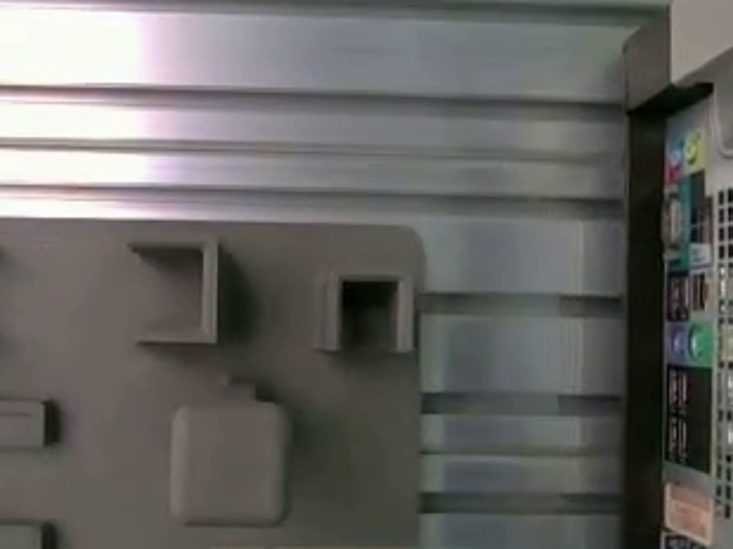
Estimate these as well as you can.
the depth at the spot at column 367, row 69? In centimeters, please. 38.2 cm or so.
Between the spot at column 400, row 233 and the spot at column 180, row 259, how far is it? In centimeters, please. I'd say 8.7 cm.
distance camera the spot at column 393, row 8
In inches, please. The depth is 15.1 in.
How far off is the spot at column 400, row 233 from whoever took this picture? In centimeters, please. The spot at column 400, row 233 sits about 37.4 cm away.
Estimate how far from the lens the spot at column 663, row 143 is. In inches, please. Looks like 14.7 in.
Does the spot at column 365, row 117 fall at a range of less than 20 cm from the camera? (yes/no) No.
